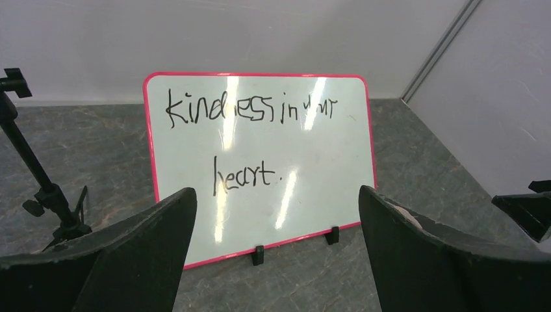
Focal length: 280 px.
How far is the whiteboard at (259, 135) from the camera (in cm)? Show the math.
Physical span ~ 29.5 cm
Edges: (253, 74), (272, 246)
Span in pixels = sqrt((272 - 253)**2 + (246 - 74)**2) = 173 px
Depth = focal length * physical span / span in pixels = 280 * 29.5 / 173 = 47.7 cm
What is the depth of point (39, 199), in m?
0.32
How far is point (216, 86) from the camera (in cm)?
44.8
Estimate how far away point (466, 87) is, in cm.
83.8
